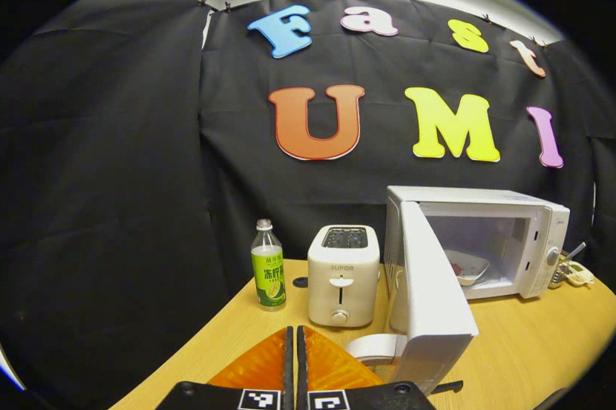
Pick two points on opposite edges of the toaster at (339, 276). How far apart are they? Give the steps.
Actual size ≈ 11.1 cm
Opposite edges: (307, 276), (378, 276)
Size in pixels = 378 - 307 = 71 px
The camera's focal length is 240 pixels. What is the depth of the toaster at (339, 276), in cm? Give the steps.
Depth = focal length · actual size / size in pixels = 240 · 11.1 / 71 = 37.5 cm
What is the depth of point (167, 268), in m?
0.61
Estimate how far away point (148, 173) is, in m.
0.54
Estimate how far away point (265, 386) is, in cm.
7.6
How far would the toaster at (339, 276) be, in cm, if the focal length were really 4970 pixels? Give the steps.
Depth = focal length · actual size / size in pixels = 4970 · 11.1 / 71 = 777.0 cm
